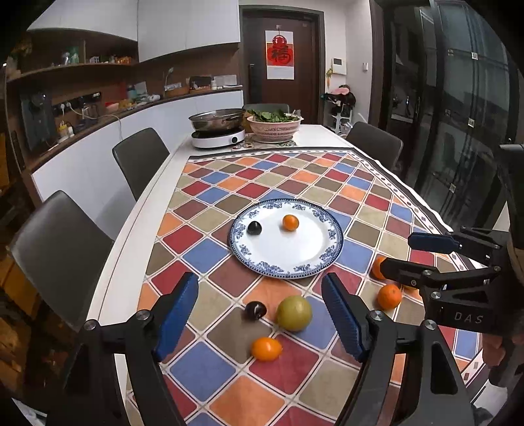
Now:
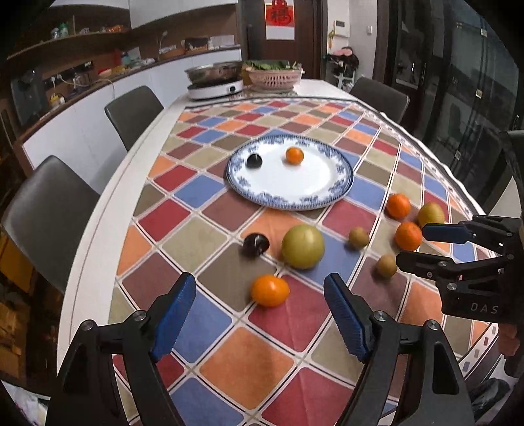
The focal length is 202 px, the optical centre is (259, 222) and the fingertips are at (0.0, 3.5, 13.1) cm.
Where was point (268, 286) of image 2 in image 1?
[265, 345]
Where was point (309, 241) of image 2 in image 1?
[299, 309]
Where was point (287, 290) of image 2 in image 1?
[280, 348]
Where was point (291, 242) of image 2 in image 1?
[285, 309]
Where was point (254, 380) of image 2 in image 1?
[253, 415]
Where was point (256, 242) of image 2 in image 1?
[256, 309]
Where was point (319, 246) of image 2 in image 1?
[308, 313]
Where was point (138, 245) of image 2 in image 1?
[151, 302]
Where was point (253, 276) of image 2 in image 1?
[253, 336]
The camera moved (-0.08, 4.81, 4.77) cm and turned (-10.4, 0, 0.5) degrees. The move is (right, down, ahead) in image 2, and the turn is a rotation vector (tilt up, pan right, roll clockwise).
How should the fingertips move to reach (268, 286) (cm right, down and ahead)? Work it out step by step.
Match in image 1: (265, 345)
Lens distortion: too large to triangulate
Depth ≈ 18.5 cm
Right of the camera ≈ 0.9 cm
Down from the camera ≈ 6.0 cm
From the fingertips = (right, down, depth) - fingertips = (0.9, 6.0, 18.5) - (0.0, 3.5, 13.1) = (0.9, 2.5, 5.4) cm
Between the fingers? no
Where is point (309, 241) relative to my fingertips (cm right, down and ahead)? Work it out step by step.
Match in image 1: (299, 309)
Lens distortion: too large to triangulate
Depth ≈ 20.2 cm
Right of the camera = (x - centre x) · depth / focal length = (309 - 259) · 20.2 / 202 = 5.0 cm
Down from the camera = (y - centre y) · depth / focal length = (241 - 222) · 20.2 / 202 = 1.9 cm
From the fingertips = (right, down, depth) - fingertips = (5.0, 1.9, 20.2) - (0.0, 3.5, 13.1) = (5.0, -1.6, 7.1) cm
Between the fingers? no
